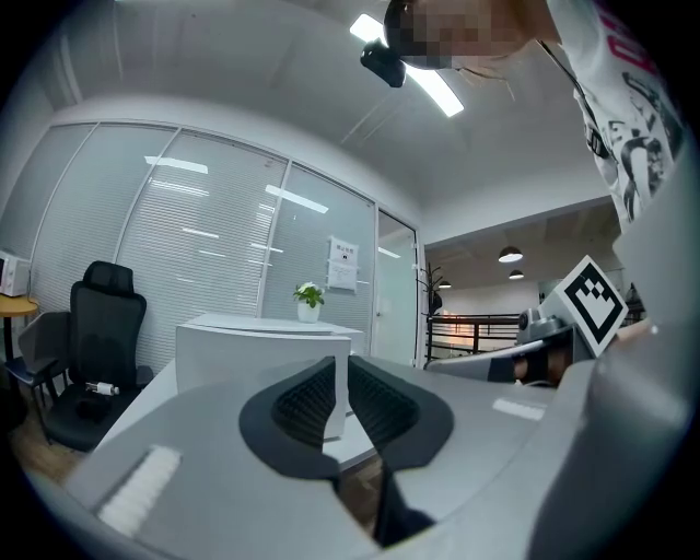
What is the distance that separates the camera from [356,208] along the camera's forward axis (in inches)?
67.08

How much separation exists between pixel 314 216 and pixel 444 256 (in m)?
2.489

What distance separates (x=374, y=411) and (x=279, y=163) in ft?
5.561

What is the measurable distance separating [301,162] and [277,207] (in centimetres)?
55.0

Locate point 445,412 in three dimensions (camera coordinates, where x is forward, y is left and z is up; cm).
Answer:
(4.4, -3.5, -4.9)

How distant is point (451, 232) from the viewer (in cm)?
214.5

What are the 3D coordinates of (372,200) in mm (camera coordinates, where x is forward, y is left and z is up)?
(1845, -301, 918)

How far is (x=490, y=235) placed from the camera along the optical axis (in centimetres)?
185.9

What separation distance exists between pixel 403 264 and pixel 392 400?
2.263 metres

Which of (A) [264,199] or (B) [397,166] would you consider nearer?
(A) [264,199]

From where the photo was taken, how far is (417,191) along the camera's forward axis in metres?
2.603

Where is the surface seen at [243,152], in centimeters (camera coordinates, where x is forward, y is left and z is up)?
(103.7, 85.8, 104.0)

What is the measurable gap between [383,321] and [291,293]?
1.120 meters

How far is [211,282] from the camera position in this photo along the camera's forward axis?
0.885 metres

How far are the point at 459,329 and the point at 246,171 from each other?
3.182 metres

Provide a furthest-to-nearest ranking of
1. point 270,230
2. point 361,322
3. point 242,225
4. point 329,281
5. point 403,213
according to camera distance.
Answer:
point 403,213 → point 361,322 → point 329,281 → point 270,230 → point 242,225

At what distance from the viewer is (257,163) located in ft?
3.642

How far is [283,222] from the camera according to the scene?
4.014 feet

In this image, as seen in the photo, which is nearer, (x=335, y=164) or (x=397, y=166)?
(x=335, y=164)

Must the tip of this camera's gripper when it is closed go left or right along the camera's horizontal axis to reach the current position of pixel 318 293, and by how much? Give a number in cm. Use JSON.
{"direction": "left", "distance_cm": 11.0}

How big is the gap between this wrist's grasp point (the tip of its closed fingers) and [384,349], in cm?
194.6

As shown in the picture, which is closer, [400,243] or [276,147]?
[276,147]

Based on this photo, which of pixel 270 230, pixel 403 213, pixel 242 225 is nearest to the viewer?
pixel 242 225

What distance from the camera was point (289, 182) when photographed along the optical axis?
127.3cm

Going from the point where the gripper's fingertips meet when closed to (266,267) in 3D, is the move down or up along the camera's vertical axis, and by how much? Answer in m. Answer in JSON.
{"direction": "up", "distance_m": 0.127}

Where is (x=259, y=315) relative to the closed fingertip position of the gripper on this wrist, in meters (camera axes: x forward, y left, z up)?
(0.941, 0.612, -0.209)

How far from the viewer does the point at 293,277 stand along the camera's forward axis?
48.43 inches
